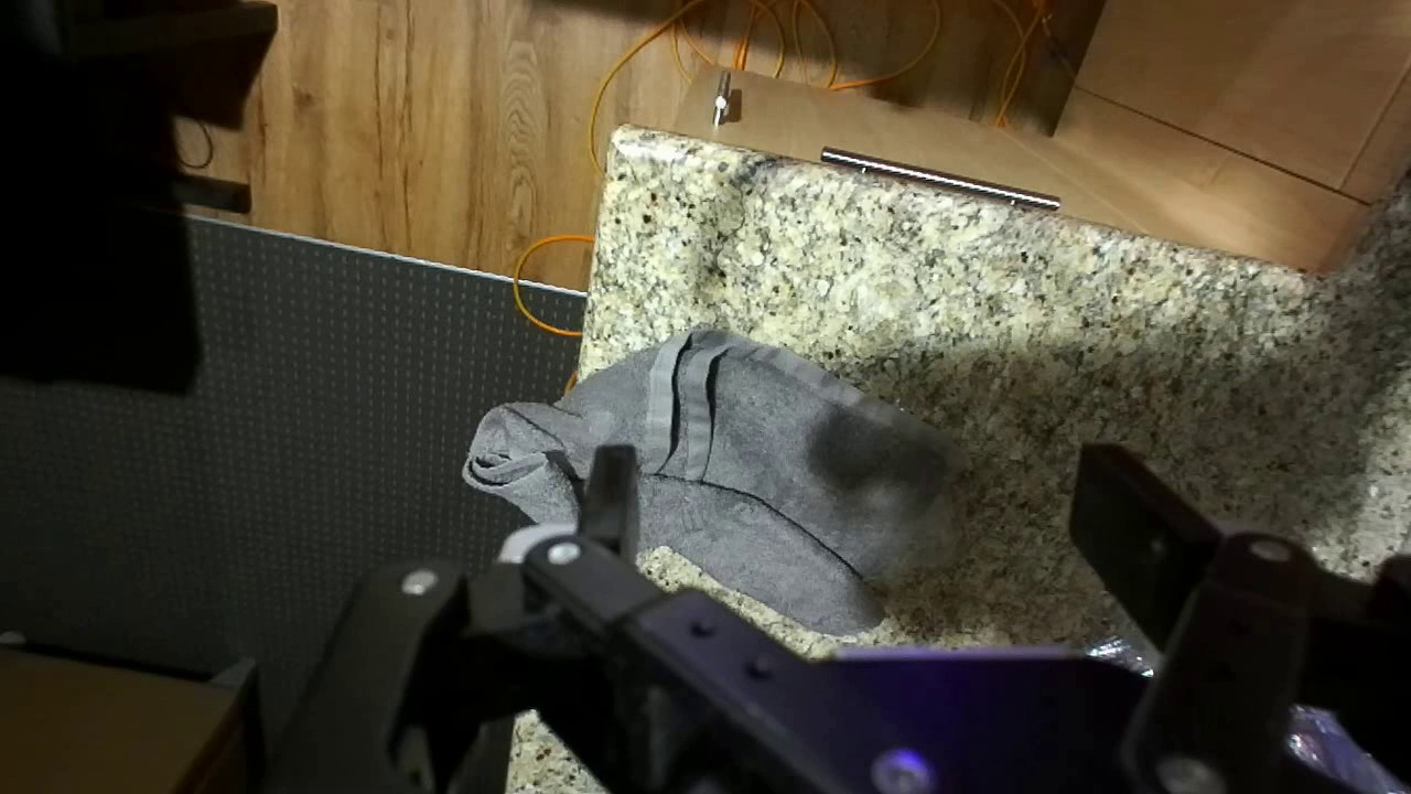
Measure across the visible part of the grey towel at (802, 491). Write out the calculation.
True size ≈ 37.1 cm
Edges: (562, 397), (952, 550)
Apparent size = √((952 - 562)² + (550 - 397)²) = 419 px
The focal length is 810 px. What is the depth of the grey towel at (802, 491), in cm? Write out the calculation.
Depth = focal length · true size / apparent size = 810 · 37.1 / 419 = 71.7 cm
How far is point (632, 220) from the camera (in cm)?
60.6
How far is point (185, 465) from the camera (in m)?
1.734
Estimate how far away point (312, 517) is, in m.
1.781
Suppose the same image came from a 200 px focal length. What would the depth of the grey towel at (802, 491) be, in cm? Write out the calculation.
Depth = focal length · true size / apparent size = 200 · 37.1 / 419 = 17.7 cm
